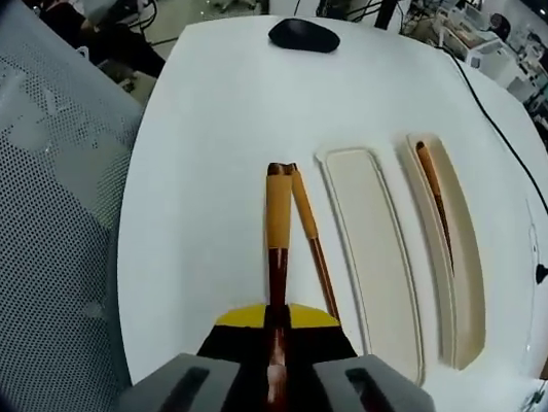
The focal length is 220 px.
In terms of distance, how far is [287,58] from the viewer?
9.19 inches

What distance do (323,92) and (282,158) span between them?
10.1cm

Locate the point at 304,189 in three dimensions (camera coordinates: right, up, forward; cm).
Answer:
(2.4, 1.3, 17.1)

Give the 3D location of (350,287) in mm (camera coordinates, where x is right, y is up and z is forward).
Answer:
(57, -61, 147)

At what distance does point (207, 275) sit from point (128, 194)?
0.108 meters

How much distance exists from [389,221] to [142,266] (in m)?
0.206

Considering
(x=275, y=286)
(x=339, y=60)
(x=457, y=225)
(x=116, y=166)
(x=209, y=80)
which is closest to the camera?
(x=275, y=286)

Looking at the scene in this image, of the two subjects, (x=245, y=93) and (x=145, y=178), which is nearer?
(x=145, y=178)

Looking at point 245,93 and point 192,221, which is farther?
point 245,93

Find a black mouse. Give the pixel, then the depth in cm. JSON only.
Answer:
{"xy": [304, 34], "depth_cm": 22.6}

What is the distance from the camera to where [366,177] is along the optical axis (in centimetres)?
17.7

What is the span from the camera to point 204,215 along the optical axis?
6.43 inches

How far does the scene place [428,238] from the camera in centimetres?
15.8

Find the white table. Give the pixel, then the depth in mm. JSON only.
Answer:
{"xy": [210, 122], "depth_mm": 194}

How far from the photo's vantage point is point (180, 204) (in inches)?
6.54

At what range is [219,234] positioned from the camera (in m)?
0.159

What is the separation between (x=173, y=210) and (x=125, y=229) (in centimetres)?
5.0

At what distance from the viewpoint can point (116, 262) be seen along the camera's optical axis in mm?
180

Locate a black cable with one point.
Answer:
[496, 127]

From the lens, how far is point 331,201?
0.554 feet
